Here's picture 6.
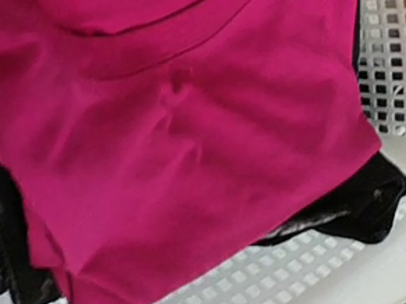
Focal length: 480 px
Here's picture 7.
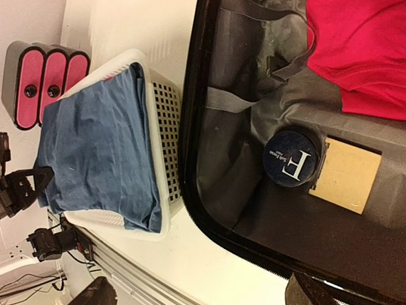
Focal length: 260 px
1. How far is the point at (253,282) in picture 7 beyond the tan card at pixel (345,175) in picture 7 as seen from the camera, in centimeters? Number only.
11.4
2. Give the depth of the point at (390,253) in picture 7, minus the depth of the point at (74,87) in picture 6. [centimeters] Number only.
3.4
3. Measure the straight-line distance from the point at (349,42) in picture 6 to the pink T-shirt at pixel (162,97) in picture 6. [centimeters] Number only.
14.6
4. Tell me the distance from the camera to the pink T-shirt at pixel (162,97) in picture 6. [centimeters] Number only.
21.4
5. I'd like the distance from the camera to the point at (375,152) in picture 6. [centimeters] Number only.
30.9
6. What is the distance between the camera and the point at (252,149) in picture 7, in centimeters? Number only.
32.0
